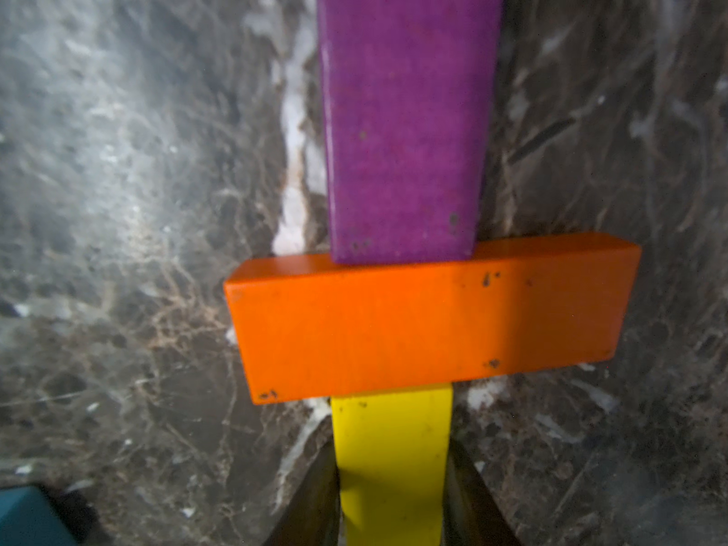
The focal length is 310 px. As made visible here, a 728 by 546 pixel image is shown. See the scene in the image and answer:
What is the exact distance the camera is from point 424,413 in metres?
0.075

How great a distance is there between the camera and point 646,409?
99mm

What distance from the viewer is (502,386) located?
92 millimetres

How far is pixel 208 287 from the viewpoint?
76 mm

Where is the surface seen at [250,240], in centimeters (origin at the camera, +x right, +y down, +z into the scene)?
(-2.6, -0.7, 7.3)

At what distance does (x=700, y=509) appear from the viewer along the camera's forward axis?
0.122 m

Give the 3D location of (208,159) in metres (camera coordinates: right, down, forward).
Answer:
(-0.032, -0.022, 0.066)

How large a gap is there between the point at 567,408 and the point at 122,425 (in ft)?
0.442

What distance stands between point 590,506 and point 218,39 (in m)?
0.185

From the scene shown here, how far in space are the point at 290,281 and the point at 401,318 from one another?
0.024m

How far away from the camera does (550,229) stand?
0.075 m

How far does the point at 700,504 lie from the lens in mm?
121

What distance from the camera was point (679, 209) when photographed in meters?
0.074

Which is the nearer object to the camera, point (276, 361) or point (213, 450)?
point (276, 361)

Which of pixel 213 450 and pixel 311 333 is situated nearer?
pixel 311 333

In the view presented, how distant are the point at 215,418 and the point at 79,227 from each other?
0.055 meters

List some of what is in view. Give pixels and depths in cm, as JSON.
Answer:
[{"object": "yellow bar", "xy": [391, 462], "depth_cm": 7.9}]
